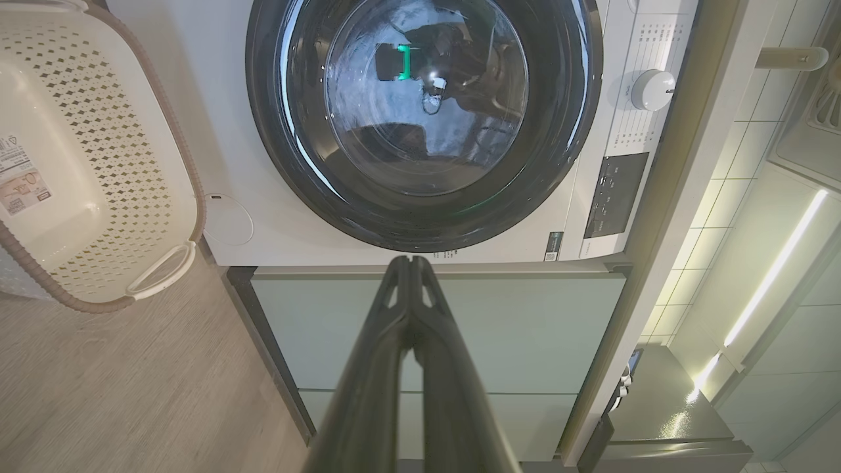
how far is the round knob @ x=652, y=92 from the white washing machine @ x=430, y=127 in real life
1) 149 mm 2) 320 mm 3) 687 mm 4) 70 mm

2) 320 mm

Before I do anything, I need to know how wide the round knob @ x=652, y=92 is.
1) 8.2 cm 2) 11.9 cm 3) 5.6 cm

3) 5.6 cm

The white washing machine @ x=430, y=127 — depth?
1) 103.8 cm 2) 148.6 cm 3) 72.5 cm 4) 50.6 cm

4) 50.6 cm

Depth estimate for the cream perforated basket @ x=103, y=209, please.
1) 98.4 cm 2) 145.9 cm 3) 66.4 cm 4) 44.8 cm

4) 44.8 cm

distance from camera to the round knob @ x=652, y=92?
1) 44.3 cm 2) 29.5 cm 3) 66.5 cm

1) 44.3 cm

